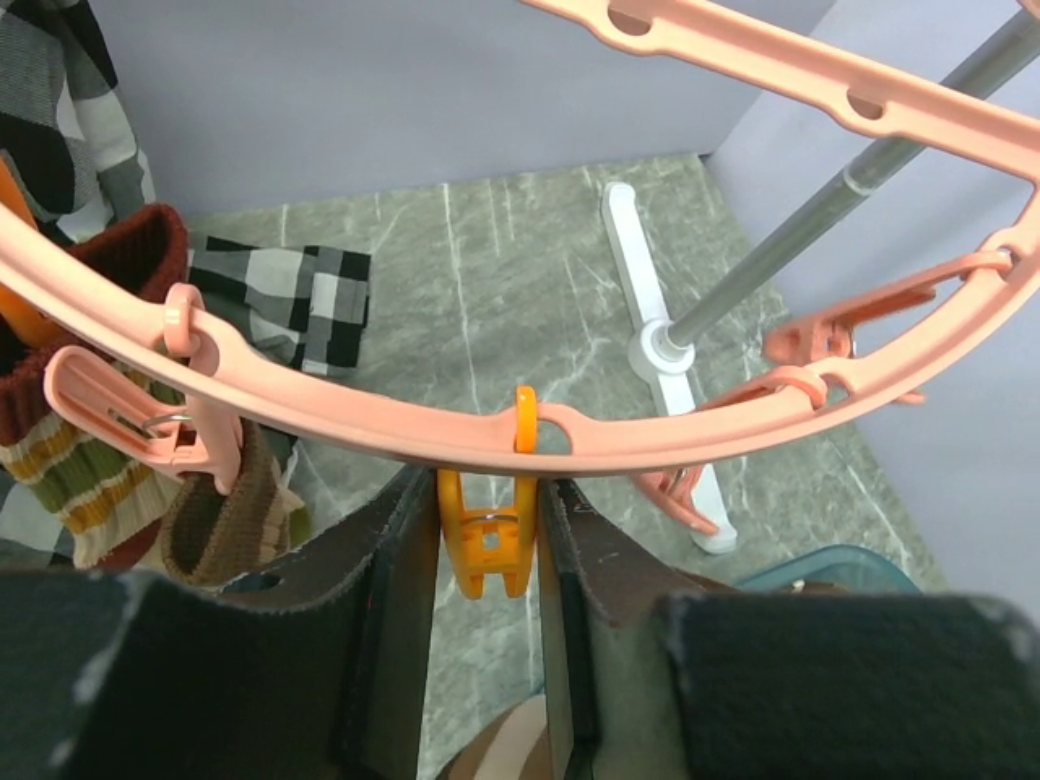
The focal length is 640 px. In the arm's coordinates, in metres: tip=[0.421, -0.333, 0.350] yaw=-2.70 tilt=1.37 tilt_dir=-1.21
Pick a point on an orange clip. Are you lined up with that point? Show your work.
Orange clip: at (485, 540)
Where the gripper would land if it went straight down: (492, 469)
Offset right in the image ~ -0.001 m
Offset up in the image ~ -0.017 m
Image right, in the arm's axes = (cos(yaw), sin(yaw)) = (cos(-2.70), sin(-2.70)) = (-0.904, -0.427)
Image up, in the arm's axes = (-sin(yaw), cos(yaw)) = (0.427, -0.904)
Move = offset right * image right + offset up * image up = -0.001 * (-0.904, -0.427) + (-0.017) * (0.427, -0.904) = (-0.006, 0.016) m
New position = tip + move = (0.421, -0.333) + (-0.006, 0.016) = (0.415, -0.317) m
Distance to move = sqrt((-0.006)**2 + 0.016**2) = 0.017 m
Lined up (within 0.02 m)? 0.017 < 0.02, so yes
